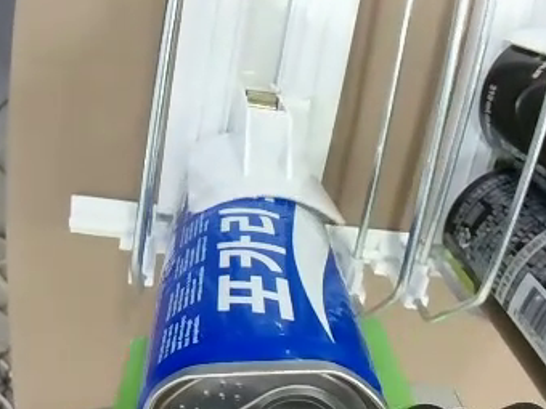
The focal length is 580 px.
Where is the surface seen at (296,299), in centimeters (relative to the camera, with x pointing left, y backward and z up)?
(-0.5, -12.3, -2.0)

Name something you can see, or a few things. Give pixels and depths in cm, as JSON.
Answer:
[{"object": "blue can", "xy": [257, 331], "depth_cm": 11.2}]

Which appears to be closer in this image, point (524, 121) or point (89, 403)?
point (524, 121)

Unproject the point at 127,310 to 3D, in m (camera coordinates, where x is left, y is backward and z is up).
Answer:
(0.067, -0.260, -0.049)

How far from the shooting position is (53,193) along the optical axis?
0.233m

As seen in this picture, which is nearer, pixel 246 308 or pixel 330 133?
pixel 246 308

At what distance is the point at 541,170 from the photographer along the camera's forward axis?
0.603 feet

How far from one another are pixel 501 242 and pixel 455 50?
87mm

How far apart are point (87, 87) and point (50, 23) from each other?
30 millimetres

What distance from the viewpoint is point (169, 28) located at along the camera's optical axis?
0.208m

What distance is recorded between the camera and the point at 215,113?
0.220 metres

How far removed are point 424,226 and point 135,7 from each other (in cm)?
15.3

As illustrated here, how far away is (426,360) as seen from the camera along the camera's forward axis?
0.955 ft

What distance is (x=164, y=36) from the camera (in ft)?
0.687

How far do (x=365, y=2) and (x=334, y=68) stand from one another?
0.095ft

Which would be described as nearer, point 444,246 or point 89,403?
point 444,246

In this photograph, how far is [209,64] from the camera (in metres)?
0.213

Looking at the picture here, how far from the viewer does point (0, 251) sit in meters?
1.194
